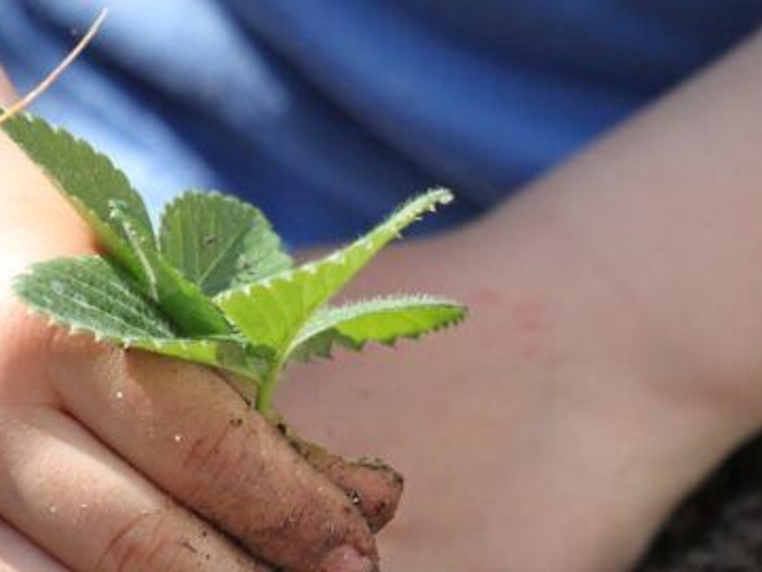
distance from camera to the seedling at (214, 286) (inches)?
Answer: Estimated at 19.2 in.
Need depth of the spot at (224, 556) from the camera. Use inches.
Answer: Estimated at 19.1 in.
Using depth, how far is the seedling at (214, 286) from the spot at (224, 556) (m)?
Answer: 0.043 m
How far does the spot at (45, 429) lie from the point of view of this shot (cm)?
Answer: Estimated at 48.1 cm.
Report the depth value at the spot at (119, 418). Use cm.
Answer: Roughly 47.9 cm.
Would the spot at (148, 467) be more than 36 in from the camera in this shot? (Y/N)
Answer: N
